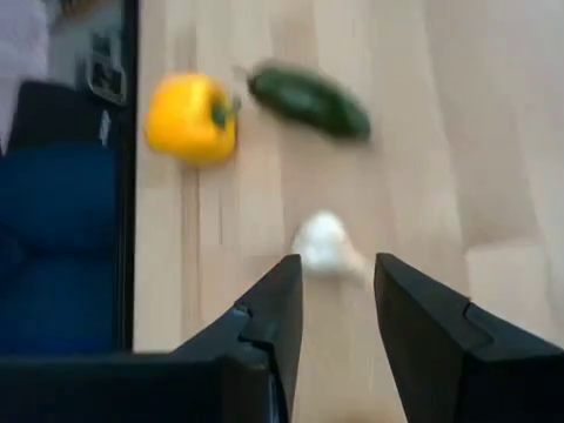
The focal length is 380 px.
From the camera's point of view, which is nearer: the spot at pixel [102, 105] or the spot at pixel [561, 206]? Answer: spot at pixel [561, 206]
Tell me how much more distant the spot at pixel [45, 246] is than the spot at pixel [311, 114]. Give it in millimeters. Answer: 337
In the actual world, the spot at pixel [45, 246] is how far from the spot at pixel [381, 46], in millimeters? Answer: 619
